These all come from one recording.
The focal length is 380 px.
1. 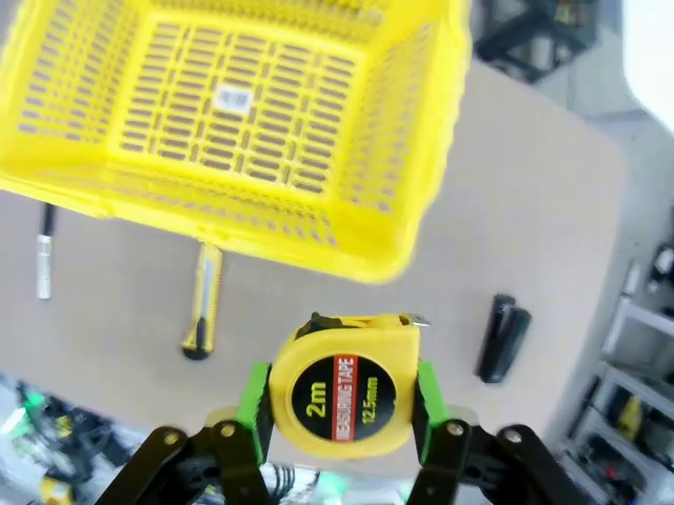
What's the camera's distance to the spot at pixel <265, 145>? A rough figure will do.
41 cm
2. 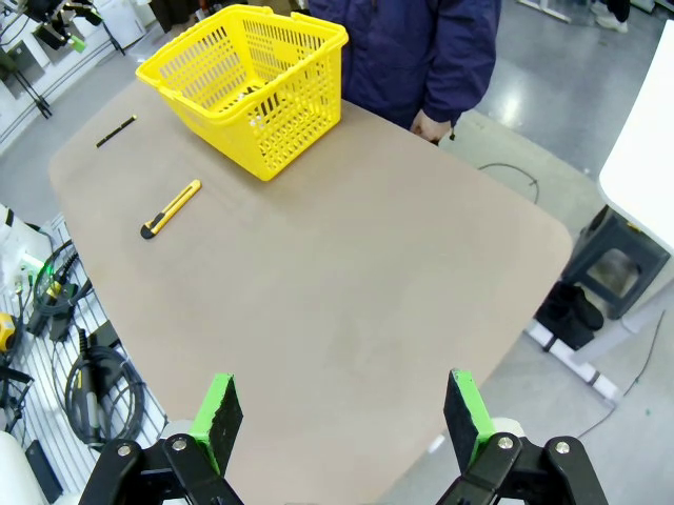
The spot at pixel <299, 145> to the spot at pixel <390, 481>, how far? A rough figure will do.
52 cm
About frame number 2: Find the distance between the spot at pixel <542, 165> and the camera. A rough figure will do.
165 cm
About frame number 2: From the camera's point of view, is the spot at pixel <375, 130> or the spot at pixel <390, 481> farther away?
The spot at pixel <375, 130>
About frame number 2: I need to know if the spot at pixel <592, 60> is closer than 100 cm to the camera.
No
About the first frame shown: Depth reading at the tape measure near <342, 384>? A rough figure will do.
12 cm
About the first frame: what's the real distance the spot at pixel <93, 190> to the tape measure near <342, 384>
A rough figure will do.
23 cm
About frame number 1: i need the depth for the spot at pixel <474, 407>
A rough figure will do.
52 cm
